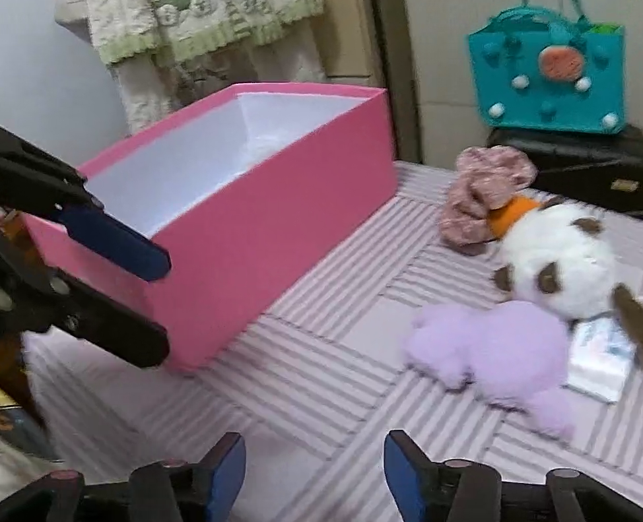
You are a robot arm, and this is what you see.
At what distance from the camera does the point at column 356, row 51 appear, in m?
The depth of the point at column 356, row 51 is 1.280 m.
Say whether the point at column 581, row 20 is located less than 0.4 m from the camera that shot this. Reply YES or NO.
NO
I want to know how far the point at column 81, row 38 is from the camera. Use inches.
Looking through the camera, the point at column 81, row 38 is about 53.6 in away.
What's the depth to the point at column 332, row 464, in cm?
The range from the camera to the point at column 332, row 464 is 25.8 cm.
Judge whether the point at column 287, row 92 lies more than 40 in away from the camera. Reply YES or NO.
NO
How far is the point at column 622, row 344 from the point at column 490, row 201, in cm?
The Euclidean distance from the point at column 622, row 344 to the point at column 490, row 201 measures 15.4 cm.
